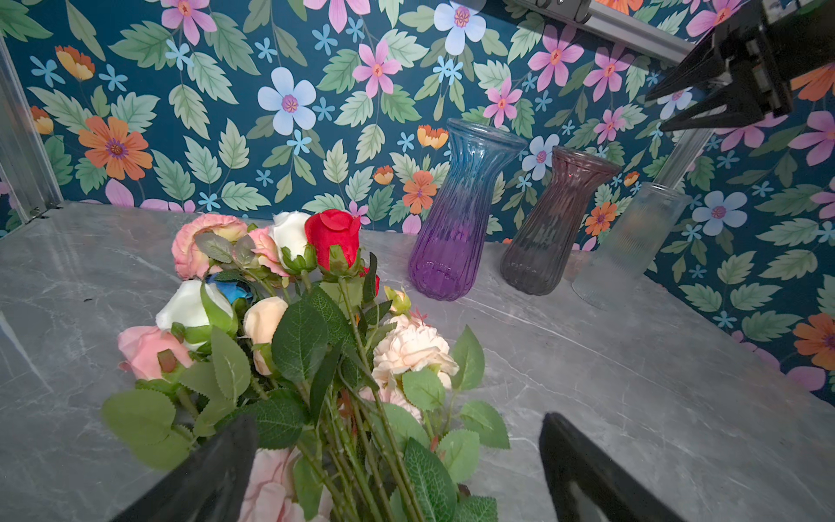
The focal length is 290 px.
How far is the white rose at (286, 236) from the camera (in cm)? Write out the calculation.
Physical span ≈ 3.7 cm
Edges: (270, 235), (307, 239)
Span in pixels = √((307 − 270)² + (239 − 235)²) = 37 px
Distance = focal length × physical span / span in pixels = 290 × 3.7 / 37 = 29.0 cm
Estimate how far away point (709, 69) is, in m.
0.306
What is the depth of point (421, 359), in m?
0.233
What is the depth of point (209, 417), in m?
0.218
